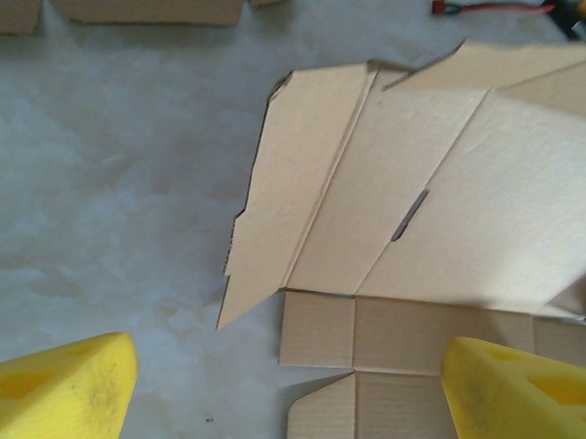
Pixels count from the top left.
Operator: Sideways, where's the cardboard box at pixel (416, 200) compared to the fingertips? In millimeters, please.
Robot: 65 mm right
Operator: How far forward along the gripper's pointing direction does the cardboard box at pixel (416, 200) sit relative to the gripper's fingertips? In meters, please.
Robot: Around 0.103 m
